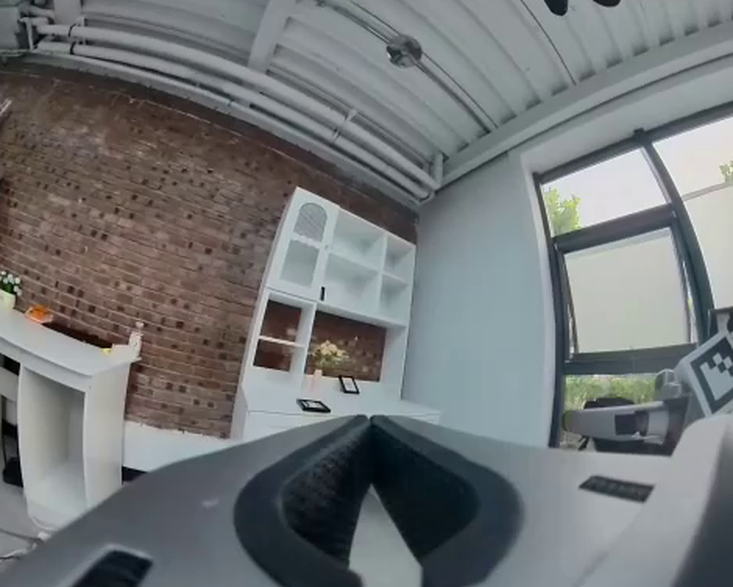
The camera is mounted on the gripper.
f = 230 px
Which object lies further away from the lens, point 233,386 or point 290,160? point 290,160
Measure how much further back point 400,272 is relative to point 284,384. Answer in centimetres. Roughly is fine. roughly 57 cm
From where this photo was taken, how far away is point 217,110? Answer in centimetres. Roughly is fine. roughly 136 cm
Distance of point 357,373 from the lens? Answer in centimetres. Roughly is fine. roughly 170 cm
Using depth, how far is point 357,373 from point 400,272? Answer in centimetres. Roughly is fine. roughly 85 cm
